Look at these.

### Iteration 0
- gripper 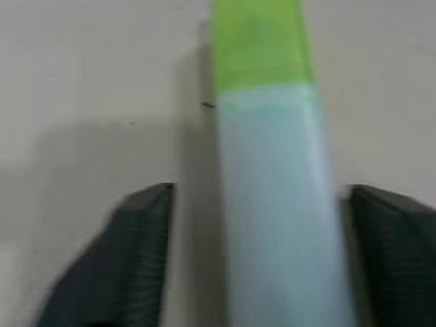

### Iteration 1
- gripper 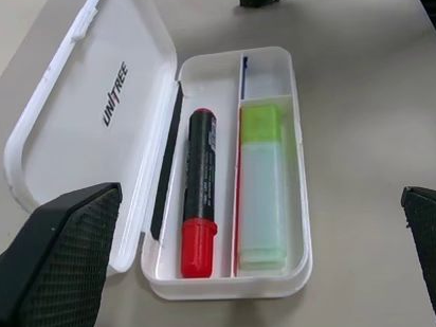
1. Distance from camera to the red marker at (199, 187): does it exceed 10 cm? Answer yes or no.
yes
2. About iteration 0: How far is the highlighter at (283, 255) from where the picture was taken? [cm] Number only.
8.1
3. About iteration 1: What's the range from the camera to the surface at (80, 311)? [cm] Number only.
7.7
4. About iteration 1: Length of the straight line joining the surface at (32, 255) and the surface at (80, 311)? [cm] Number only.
1.7
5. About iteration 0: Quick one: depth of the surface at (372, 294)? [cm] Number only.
8.7
